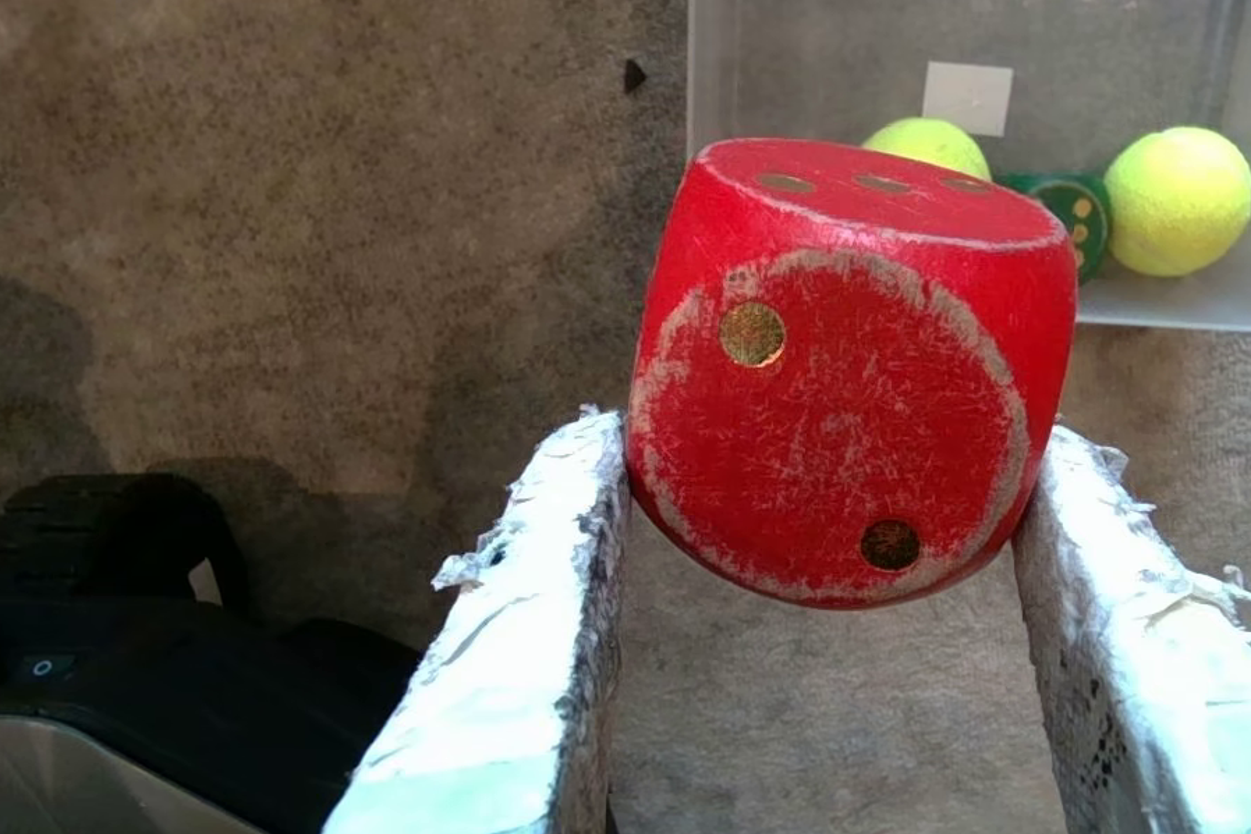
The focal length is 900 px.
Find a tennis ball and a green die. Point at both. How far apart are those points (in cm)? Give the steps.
Tennis ball: at (1176, 177), depth: about 38.7 cm
Green die: at (1070, 191), depth: about 39.3 cm
Gap across the image: about 4.5 cm
Depth gap = 39.3 - 38.7 = 0.6 cm
Distance = sqrt(gap across the image^2 + depth gap^2) = sqrt(4.5^2 + 0.6^2) = 4.5 cm
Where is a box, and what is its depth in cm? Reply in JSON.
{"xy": [1133, 63], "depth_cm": 41.9}
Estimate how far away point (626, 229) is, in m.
0.455
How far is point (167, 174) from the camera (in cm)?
45.0
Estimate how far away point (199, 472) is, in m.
0.507
